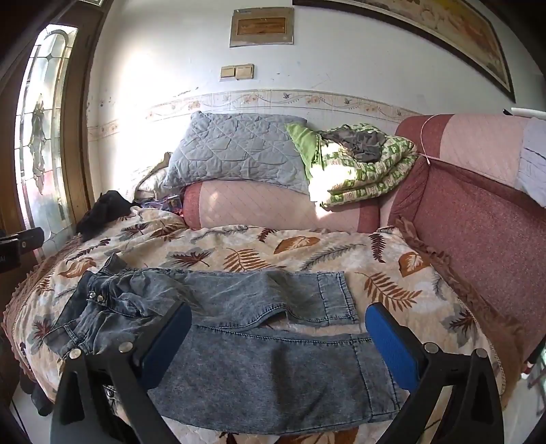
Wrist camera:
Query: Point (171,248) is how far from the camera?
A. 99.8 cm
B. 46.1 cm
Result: B.
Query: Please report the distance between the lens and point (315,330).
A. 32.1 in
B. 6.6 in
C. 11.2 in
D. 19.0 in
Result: C.
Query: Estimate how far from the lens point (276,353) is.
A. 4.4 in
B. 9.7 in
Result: B.
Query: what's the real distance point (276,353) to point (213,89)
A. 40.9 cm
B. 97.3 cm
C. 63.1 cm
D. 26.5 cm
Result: B.
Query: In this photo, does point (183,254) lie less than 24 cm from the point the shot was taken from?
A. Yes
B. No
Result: B.
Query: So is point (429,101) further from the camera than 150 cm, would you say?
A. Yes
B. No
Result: B.
